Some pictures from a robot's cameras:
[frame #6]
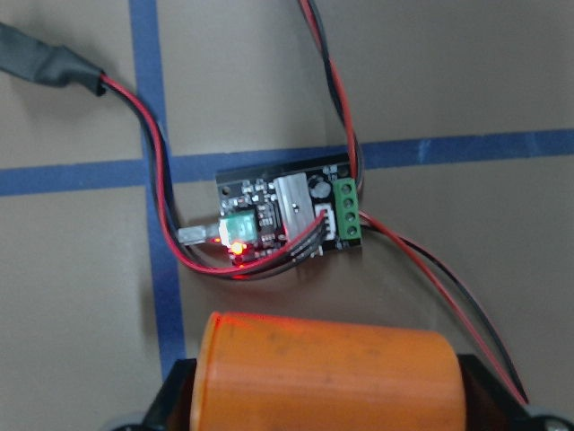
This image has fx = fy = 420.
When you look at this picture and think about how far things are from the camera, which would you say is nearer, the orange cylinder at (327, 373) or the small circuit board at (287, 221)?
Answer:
The orange cylinder.
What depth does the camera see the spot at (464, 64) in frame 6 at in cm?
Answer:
15.8 cm.
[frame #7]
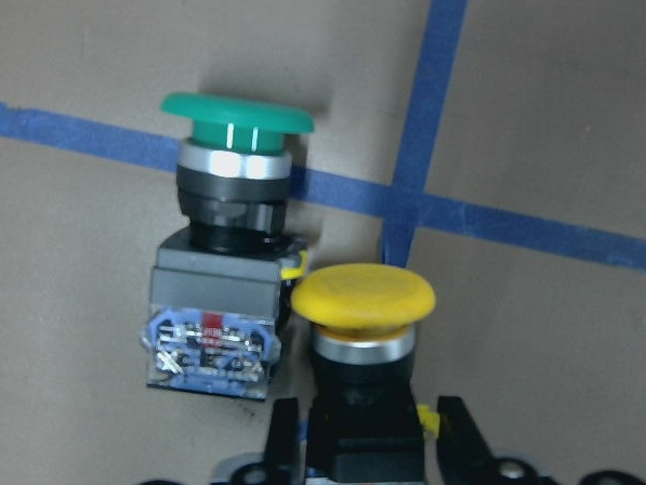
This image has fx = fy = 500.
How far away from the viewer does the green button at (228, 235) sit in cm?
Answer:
12.7 cm.
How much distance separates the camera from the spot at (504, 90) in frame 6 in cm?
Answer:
15.9 cm.
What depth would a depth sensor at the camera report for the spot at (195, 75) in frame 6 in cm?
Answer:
15.4 cm.
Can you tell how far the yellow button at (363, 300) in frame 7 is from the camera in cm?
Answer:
12.5 cm.
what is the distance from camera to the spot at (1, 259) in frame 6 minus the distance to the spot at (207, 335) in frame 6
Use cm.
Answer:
4.3 cm.
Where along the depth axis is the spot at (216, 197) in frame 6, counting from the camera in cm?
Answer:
15.8 cm.
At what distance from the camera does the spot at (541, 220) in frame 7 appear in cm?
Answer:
15.2 cm.
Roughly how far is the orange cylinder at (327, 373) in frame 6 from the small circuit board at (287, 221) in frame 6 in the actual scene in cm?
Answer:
5.7 cm.
